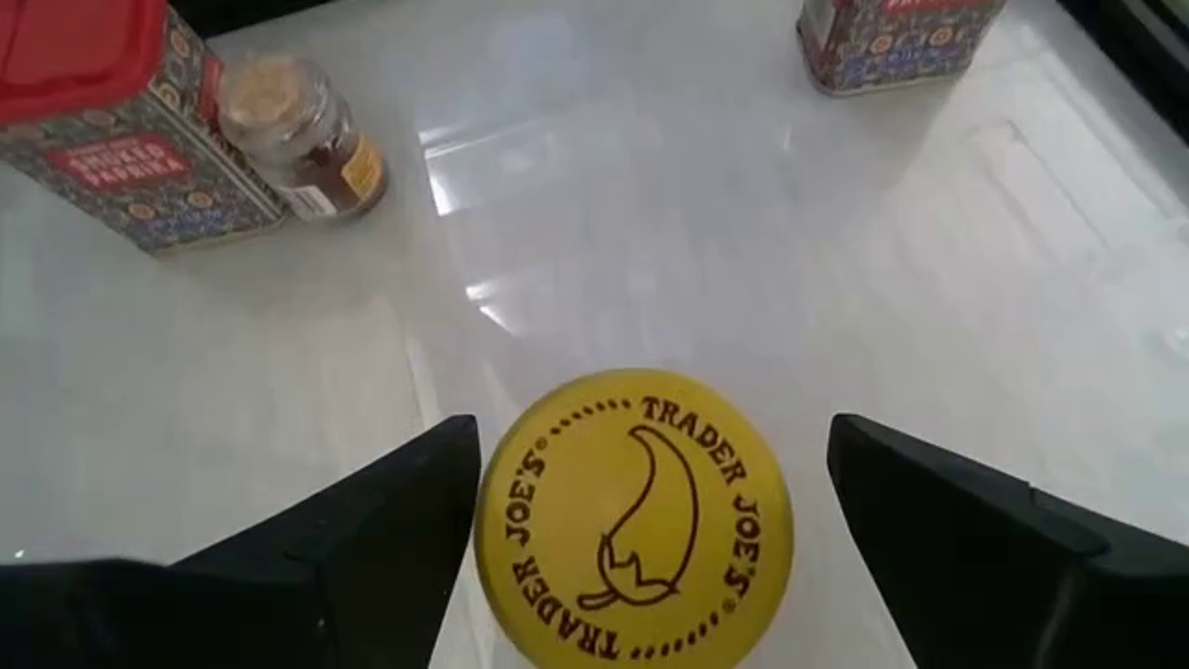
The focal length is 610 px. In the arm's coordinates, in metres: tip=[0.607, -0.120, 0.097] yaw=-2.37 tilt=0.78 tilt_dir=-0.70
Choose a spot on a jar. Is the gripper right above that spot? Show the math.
Jar: pixel (287, 121)
Where the gripper would land: (661, 438)
Offset right in the image ≈ -0.125 m
Offset up in the image ≈ 0.124 m
Image right, in the arm's axes = (cos(yaw), sin(yaw)) = (cos(-2.37), sin(-2.37)) = (-0.717, -0.697)
Image up, in the arm's axes = (-sin(yaw), cos(yaw)) = (0.697, -0.717)
Move = offset right × image right + offset up × image up = -0.125 × (-0.717, -0.697) + 0.124 × (0.697, -0.717) = (0.176, -0.002) m
Target = tip + move = (0.607, -0.120) + (0.176, -0.002) = (0.783, -0.122) m
Length of the move = √(0.176² + (-0.002)²) = 0.176 m
Lined up (within 0.02 m)? 0.176 ≥ 0.02, so no
